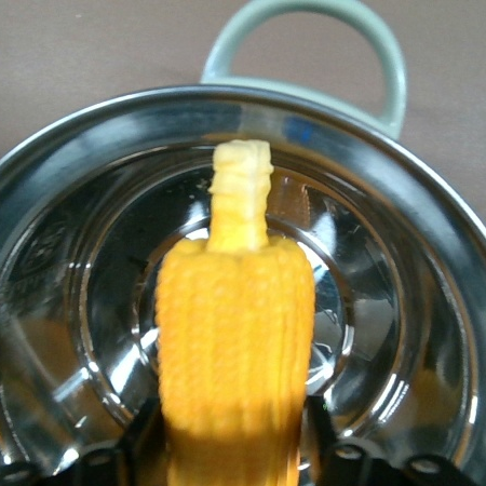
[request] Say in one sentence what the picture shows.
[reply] A gripper holds a yellow corn cob over a shiny metal bowl or pan that has a pale green handle.
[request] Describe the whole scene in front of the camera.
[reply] A yellow ear of corn, which looks like a toy or replica, is held by a dark gripper at the bottom of the view. Beneath it is a shiny, round metal bowl or pan with a pale green handle. The container rests on a plain brownish surface.
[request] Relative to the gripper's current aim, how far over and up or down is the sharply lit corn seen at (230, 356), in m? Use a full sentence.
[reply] Before approaching the sharply lit corn seen at (230, 356), the arm must first move 0.000 m left and 0.031 m up.
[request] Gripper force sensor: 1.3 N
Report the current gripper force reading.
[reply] 1.3 N
